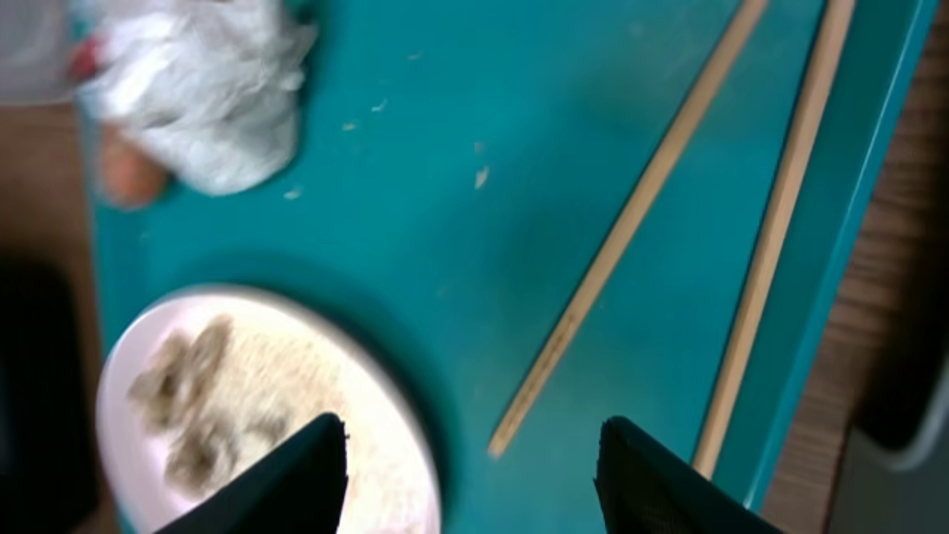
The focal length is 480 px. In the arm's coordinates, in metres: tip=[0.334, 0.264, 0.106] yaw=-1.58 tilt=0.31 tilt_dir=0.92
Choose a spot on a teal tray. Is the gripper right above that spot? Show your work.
Teal tray: at (525, 89)
Going straight down, the gripper lands at: (535, 294)
Gap right in the image: about -0.006 m
Gap up in the image: about 0.076 m
Image right, in the arm's axes = (cos(yaw), sin(yaw)) = (cos(-1.58), sin(-1.58)) = (-0.009, -1.000)
Image up, in the arm's axes = (-sin(yaw), cos(yaw)) = (1.000, -0.009)
Move = gap right * image right + gap up * image up = -0.006 * (-0.009, -1.000) + 0.076 * (1.000, -0.009) = (0.076, 0.005) m
Goal = tip + move = (0.334, 0.264) + (0.076, 0.005) = (0.410, 0.269) m
Length of the move = sqrt(0.076^2 + 0.005^2) = 0.076 m
Lined up (within 0.02 m)? 0.076 >= 0.02, so no
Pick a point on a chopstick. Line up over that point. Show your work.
Chopstick: at (733, 42)
Going straight down, the gripper lands at: (535, 294)
Gap right in the image: about 0.060 m
Gap up in the image: about 0.090 m
Image right, in the arm's axes = (cos(yaw), sin(yaw)) = (cos(-1.58), sin(-1.58)) = (-0.009, -1.000)
Image up, in the arm's axes = (-sin(yaw), cos(yaw)) = (1.000, -0.009)
Move = gap right * image right + gap up * image up = 0.060 * (-0.009, -1.000) + 0.090 * (1.000, -0.009) = (0.089, -0.061) m
Goal = tip + move = (0.334, 0.264) + (0.089, -0.061) = (0.423, 0.203) m
Length of the move = sqrt(0.089^2 + (-0.061)^2) = 0.108 m
Lined up before moving (within 0.02 m)? 0.108 >= 0.02, so no
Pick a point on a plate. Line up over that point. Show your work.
Plate: at (134, 451)
Going straight down, the gripper lands at: (535, 294)
Gap right in the image: about -0.211 m
Gap up in the image: about -0.104 m
Image right, in the arm's axes = (cos(yaw), sin(yaw)) = (cos(-1.58), sin(-1.58)) = (-0.009, -1.000)
Image up, in the arm's axes = (-sin(yaw), cos(yaw)) = (1.000, -0.009)
Move = gap right * image right + gap up * image up = -0.211 * (-0.009, -1.000) + (-0.104) * (1.000, -0.009) = (-0.102, 0.212) m
Goal = tip + move = (0.334, 0.264) + (-0.102, 0.212) = (0.232, 0.476) m
Length of the move = sqrt((-0.102)^2 + 0.212^2) = 0.235 m
Lined up before moving (within 0.02 m)? 0.235 >= 0.02, so no
